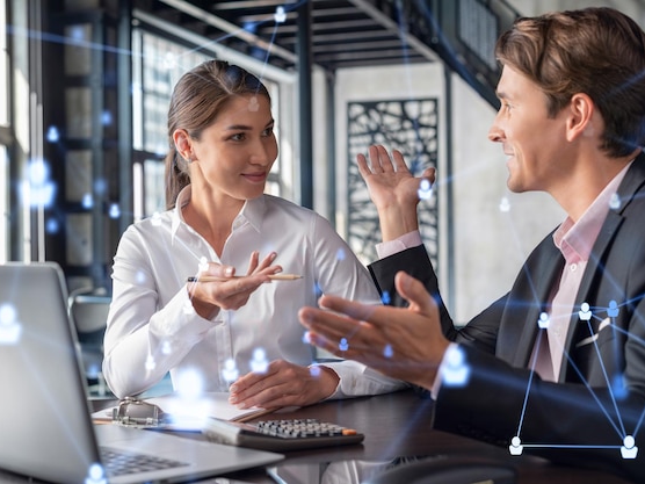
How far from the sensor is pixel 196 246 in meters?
2.08

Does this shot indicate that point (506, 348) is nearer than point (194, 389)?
Yes

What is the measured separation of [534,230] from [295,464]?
9.98 m

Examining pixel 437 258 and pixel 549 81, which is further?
pixel 437 258

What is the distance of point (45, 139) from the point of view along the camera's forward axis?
19.5 feet

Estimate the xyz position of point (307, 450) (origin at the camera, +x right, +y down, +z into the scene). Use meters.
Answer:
(-0.02, 0.28, 1.23)

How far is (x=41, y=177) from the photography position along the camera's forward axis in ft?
19.4

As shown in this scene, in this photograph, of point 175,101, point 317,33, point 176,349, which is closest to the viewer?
point 176,349

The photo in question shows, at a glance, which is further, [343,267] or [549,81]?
[343,267]

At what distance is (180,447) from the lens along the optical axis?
1.19 meters

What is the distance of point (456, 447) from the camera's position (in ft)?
4.12

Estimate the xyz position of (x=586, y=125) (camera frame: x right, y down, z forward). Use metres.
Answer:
(0.42, -0.18, 1.44)

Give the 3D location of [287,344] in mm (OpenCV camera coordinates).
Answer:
(-79, 228, 2013)

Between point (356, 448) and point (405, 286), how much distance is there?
36cm

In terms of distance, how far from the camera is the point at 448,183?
11.1 meters

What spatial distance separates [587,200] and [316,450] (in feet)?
2.00

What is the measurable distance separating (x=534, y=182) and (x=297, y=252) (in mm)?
733

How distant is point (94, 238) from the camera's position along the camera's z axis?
6.19 meters

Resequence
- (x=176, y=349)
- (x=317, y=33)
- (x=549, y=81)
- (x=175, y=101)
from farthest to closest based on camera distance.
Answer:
1. (x=317, y=33)
2. (x=175, y=101)
3. (x=176, y=349)
4. (x=549, y=81)

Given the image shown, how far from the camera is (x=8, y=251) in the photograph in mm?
5767

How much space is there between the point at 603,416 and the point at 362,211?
10.2m

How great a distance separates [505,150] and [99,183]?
501 cm

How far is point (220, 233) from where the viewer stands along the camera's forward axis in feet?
7.05
